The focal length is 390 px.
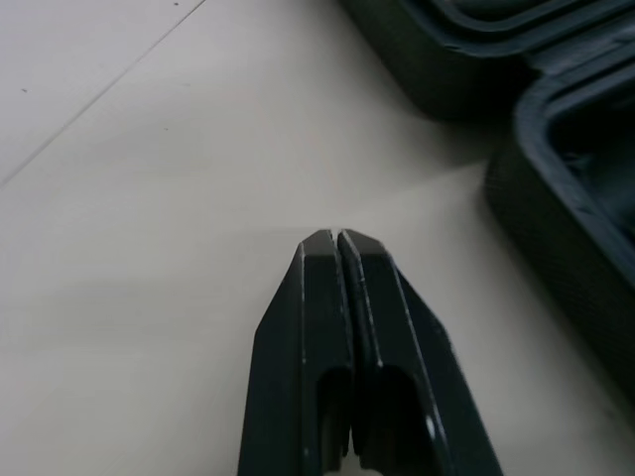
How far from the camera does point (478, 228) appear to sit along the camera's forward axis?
0.102 meters

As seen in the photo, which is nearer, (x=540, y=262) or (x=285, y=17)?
(x=540, y=262)

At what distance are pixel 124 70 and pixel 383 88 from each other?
3.47 inches

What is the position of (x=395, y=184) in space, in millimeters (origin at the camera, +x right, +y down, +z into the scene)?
(21, -14, 107)

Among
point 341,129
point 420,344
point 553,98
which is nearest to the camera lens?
point 420,344

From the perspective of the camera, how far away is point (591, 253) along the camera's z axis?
0.240 ft

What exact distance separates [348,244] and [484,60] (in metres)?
0.056

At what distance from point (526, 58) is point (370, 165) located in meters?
0.045

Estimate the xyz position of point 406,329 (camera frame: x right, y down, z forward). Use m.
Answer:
(0.014, 0.015, 0.061)

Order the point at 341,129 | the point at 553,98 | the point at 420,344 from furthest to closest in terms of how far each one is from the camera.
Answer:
the point at 341,129 > the point at 553,98 > the point at 420,344

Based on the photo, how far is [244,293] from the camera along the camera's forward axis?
0.099 metres

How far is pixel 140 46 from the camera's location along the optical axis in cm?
13.6

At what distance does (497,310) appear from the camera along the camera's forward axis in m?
0.093

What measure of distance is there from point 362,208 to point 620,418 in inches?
2.93

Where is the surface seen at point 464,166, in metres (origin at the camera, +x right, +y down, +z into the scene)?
(0.041, -0.019, 0.109)

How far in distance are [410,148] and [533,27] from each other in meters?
0.041

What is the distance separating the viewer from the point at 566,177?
7.8cm

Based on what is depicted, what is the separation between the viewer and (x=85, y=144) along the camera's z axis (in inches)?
4.86

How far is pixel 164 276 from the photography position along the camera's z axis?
0.336ft

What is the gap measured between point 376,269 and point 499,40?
0.222 feet

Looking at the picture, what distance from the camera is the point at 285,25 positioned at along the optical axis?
134mm

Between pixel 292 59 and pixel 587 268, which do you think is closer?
pixel 587 268

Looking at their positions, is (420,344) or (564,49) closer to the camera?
(420,344)
